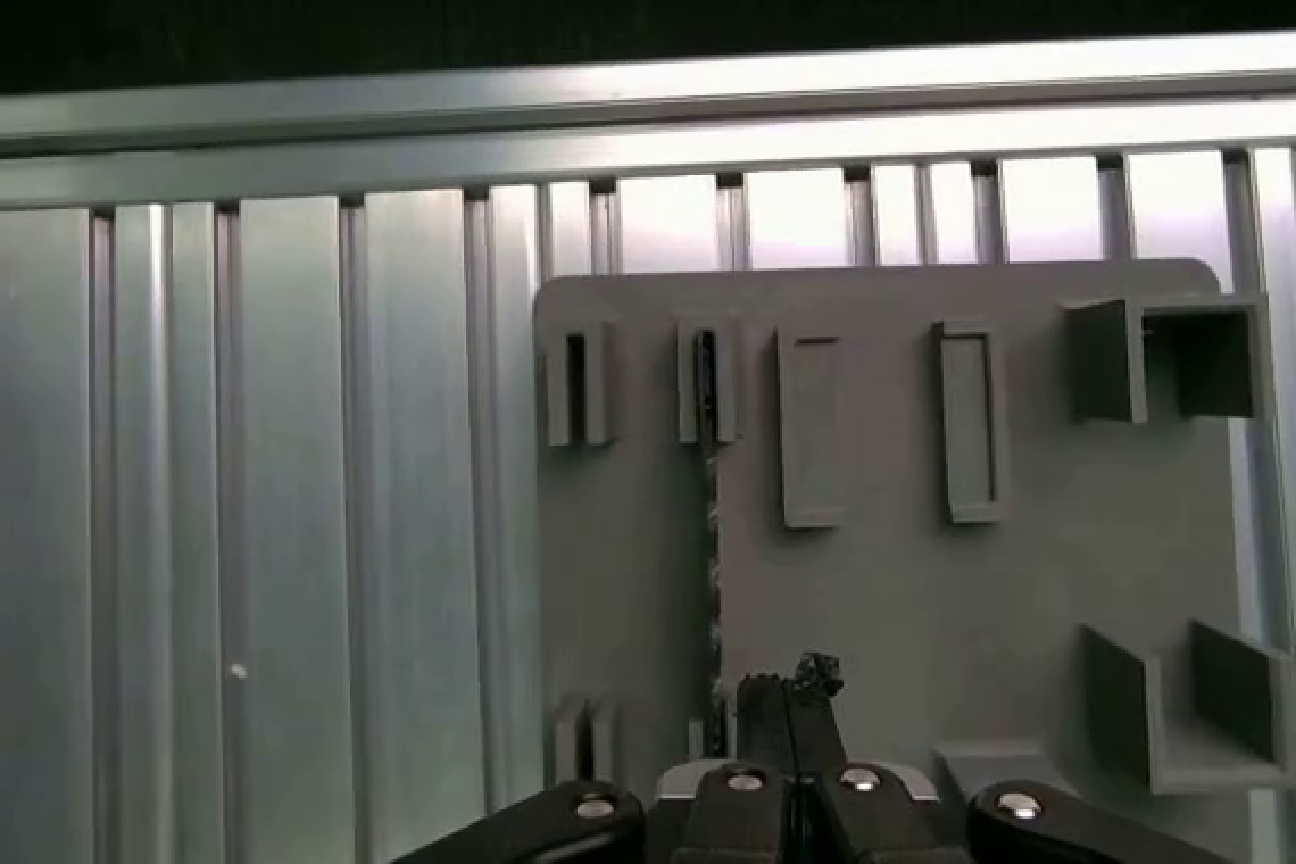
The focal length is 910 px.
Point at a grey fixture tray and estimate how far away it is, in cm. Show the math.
Position in the image: (974, 460)
Edges: (544, 576), (1233, 556)
Size in pixels = √((1233 - 544)² + (576 - 556)²) = 689 px
Physical size ≈ 20.4 cm
Distance from the camera = focal length · physical size / size in pixels = 910 · 20.4 / 689 = 26.9 cm
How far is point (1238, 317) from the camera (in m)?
0.236
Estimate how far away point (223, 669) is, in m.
0.271
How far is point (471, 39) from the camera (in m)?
1.086
